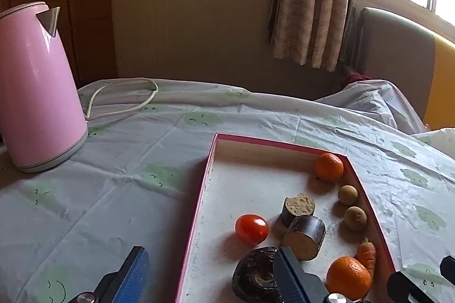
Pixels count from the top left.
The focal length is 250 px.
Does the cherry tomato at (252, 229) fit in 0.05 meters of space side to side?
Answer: Yes
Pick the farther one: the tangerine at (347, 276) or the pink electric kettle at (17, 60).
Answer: I think the pink electric kettle.
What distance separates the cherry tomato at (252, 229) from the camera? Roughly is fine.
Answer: It's 21 centimeters away.
